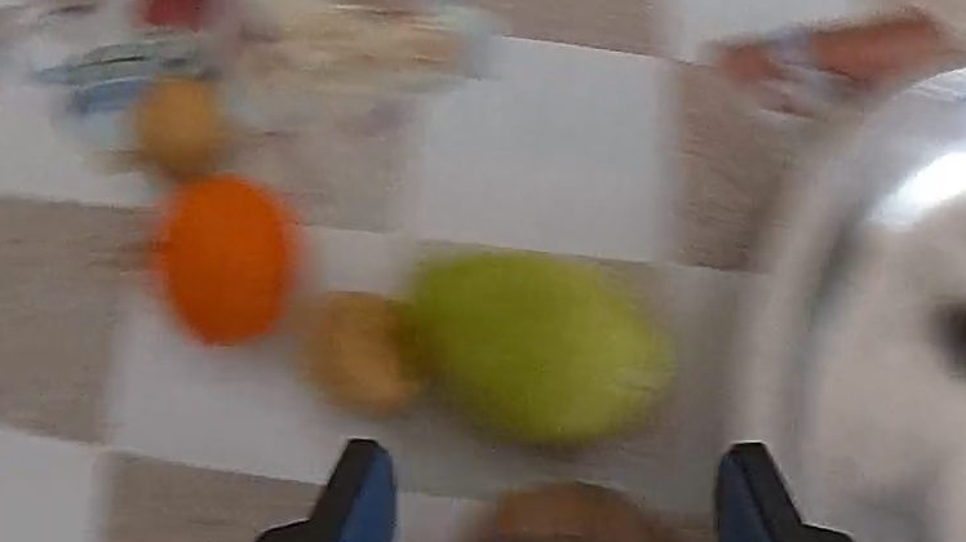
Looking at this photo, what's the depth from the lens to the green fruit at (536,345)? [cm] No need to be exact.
approx. 15 cm
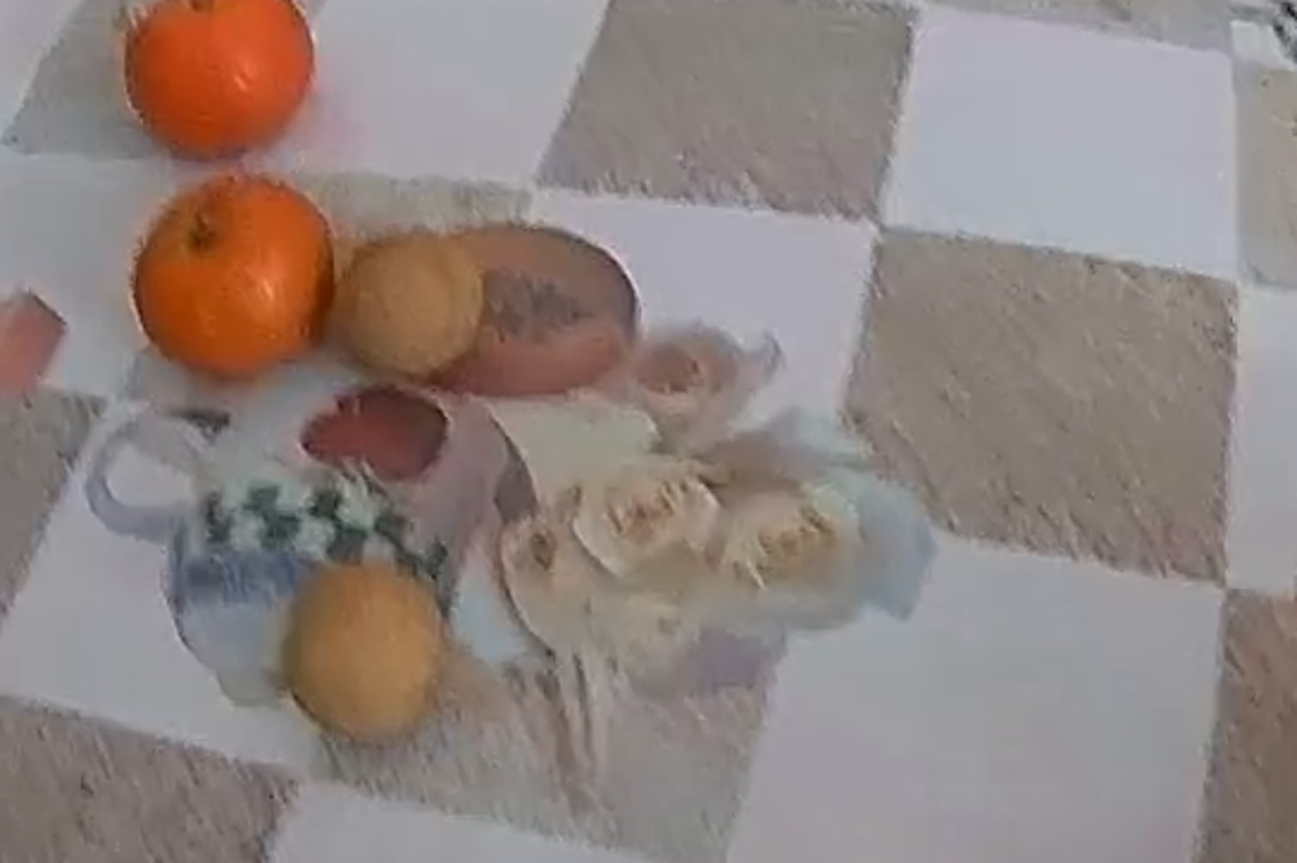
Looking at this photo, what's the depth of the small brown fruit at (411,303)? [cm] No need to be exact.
approx. 24 cm
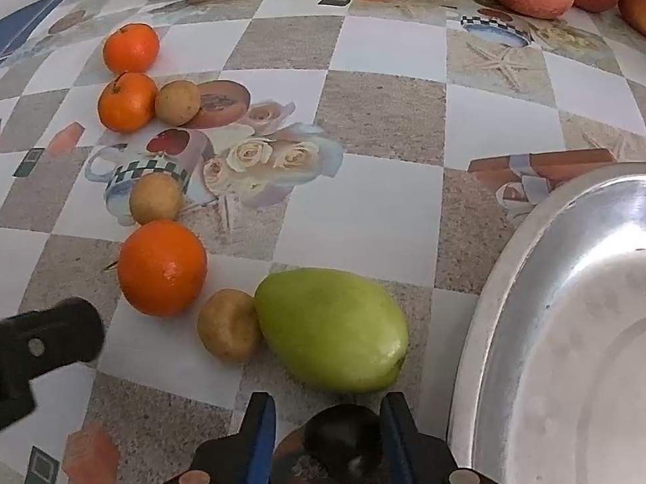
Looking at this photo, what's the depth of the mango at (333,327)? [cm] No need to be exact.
approx. 12 cm
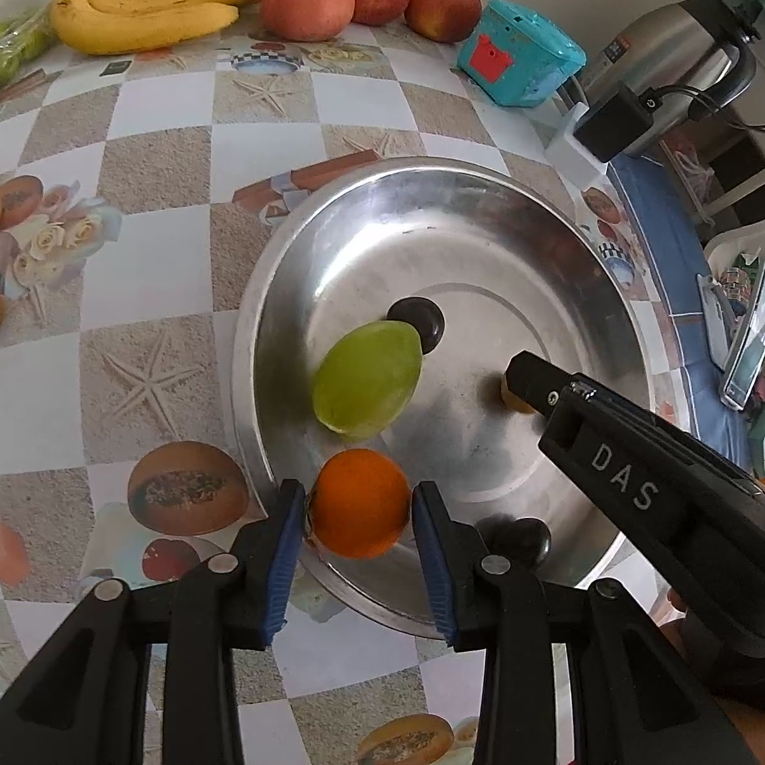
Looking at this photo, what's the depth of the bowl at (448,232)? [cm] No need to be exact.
approx. 20 cm
